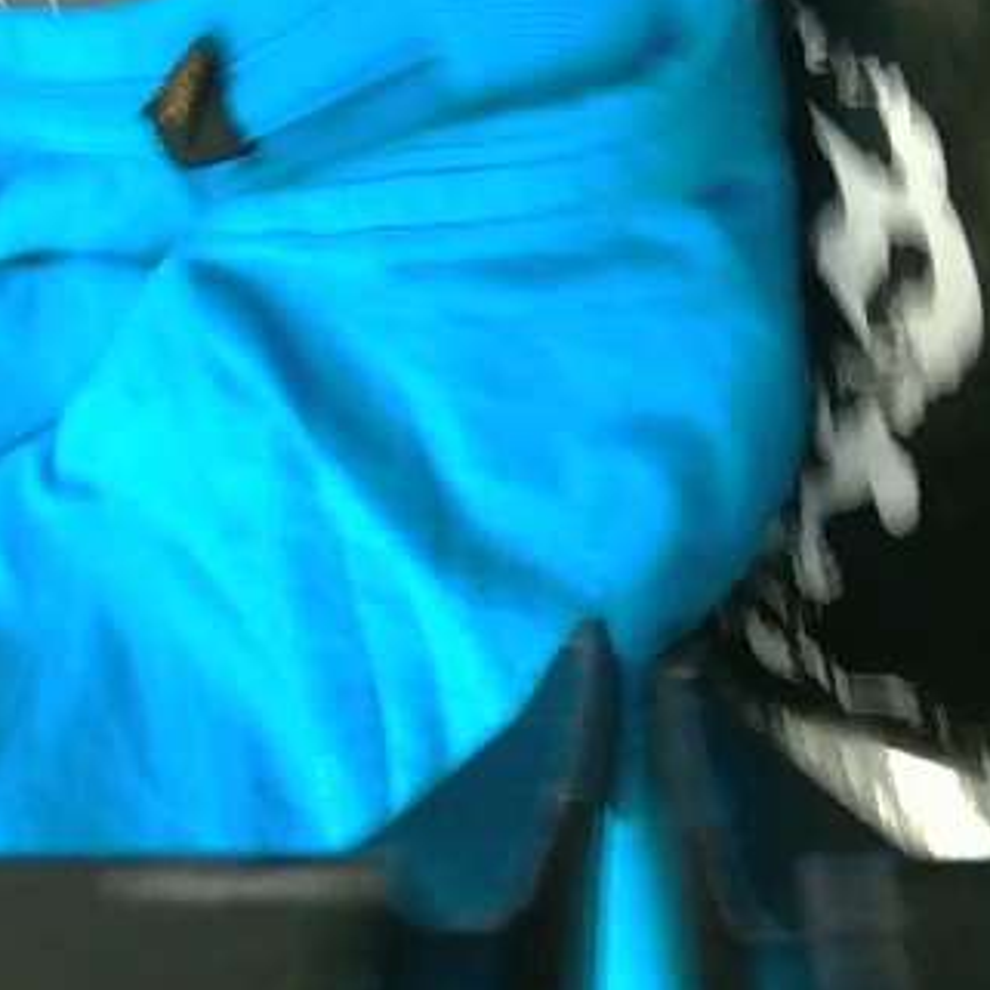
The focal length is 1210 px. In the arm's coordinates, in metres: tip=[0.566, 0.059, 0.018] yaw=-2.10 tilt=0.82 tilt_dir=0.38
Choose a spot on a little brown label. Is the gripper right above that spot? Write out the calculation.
Little brown label: at (192, 97)
Spot straight below the gripper: (659, 633)
Gap right in the image ~ -0.068 m
Gap up in the image ~ 0.063 m
Image right, in the arm's axes = (cos(yaw), sin(yaw)) = (cos(-2.10), sin(-2.10)) = (-0.505, -0.863)
Image up, in the arm's axes = (-sin(yaw), cos(yaw)) = (0.863, -0.505)
Move = gap right * image right + gap up * image up = -0.068 * (-0.505, -0.863) + 0.063 * (0.863, -0.505) = (0.089, 0.027) m
Target = tip + move = (0.566, 0.059) + (0.089, 0.027) = (0.655, 0.086) m
Length of the move = sqrt(0.089**2 + 0.027**2) = 0.093 m
Lined up (within 0.02 m)? 0.093 >= 0.02, so no
